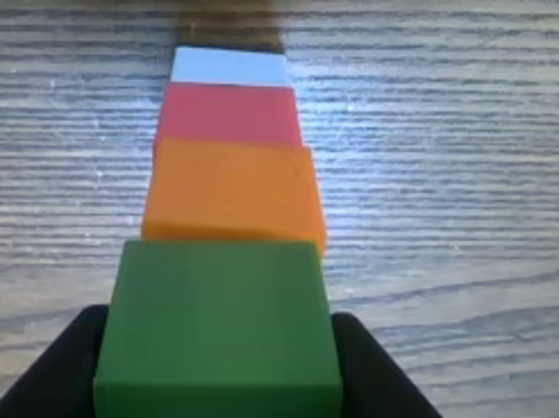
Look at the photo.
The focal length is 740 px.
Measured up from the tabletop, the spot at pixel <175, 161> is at 2 inches.
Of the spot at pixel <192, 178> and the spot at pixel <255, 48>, the spot at pixel <255, 48> is lower.
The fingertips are 3 inches off the tabletop.
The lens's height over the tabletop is 6 inches.
